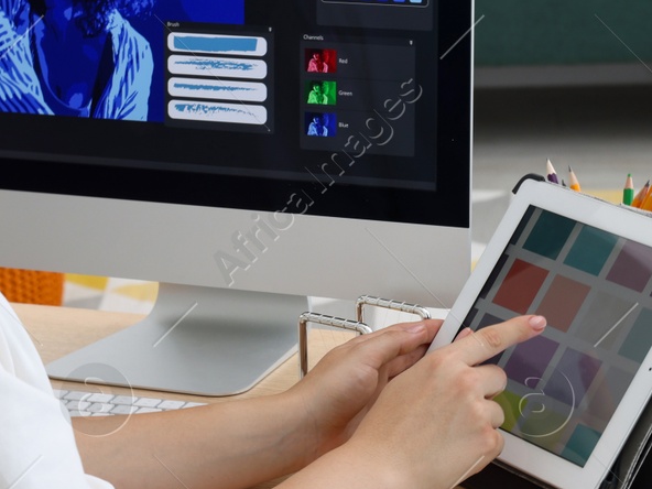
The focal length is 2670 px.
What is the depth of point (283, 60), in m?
2.19
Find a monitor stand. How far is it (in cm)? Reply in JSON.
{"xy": [194, 344], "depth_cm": 226.7}
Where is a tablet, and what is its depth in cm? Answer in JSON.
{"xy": [590, 324], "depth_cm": 188.4}
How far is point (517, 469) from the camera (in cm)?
190.1
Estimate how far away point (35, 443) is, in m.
1.68
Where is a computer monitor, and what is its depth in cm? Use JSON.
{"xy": [212, 67], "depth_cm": 220.8}
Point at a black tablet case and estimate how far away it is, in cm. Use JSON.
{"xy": [643, 458], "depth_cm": 189.3}
